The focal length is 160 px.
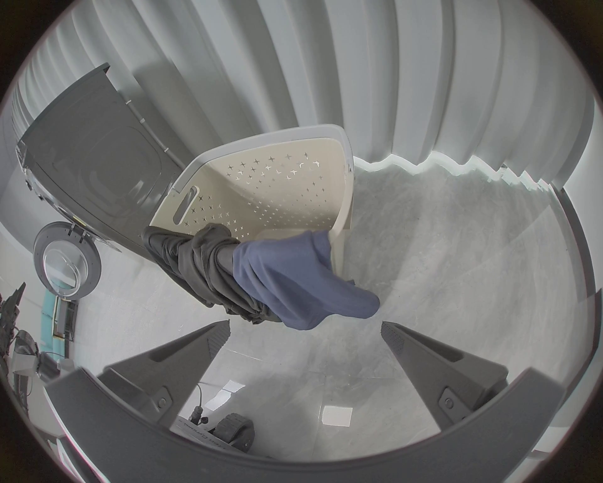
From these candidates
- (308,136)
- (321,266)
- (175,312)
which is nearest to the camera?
(321,266)

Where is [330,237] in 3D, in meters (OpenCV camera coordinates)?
(0.025, -0.003, 0.145)

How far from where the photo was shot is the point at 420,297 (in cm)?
38.8

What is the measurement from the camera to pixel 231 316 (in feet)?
1.654

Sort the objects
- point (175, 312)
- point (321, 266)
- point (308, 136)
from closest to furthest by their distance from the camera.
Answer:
1. point (321, 266)
2. point (308, 136)
3. point (175, 312)

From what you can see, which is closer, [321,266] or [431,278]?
[321,266]

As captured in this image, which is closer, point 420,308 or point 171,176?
point 420,308

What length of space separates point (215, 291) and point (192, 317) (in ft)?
1.551

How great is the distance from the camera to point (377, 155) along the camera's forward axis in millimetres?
625

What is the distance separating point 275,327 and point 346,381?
0.254 meters

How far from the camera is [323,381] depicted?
1.150 feet

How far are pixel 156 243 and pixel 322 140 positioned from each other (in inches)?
13.81

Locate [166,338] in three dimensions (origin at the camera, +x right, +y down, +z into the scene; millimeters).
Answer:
(-598, 430, 515)

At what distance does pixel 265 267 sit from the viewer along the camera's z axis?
16.1cm

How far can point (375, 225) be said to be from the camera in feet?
1.762

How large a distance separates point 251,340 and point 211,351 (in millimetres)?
460

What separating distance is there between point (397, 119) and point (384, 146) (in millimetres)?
124

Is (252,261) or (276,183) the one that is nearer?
(252,261)

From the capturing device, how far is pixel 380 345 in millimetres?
362

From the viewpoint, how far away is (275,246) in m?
0.153

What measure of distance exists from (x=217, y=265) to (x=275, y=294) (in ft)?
0.312

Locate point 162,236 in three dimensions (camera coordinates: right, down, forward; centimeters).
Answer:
(-24.5, -0.8, 23.2)

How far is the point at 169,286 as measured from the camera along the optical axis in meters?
0.643
